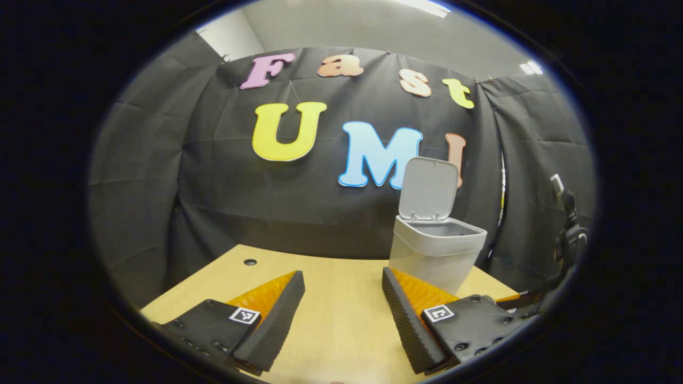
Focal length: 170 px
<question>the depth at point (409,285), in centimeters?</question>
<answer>10.7 centimeters</answer>
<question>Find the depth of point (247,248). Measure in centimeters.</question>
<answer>75.4 centimeters</answer>
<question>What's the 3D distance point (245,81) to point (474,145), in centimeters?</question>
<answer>139.3 centimeters</answer>
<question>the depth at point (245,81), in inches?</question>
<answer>24.6 inches</answer>
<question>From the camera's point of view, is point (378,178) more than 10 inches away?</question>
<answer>yes</answer>
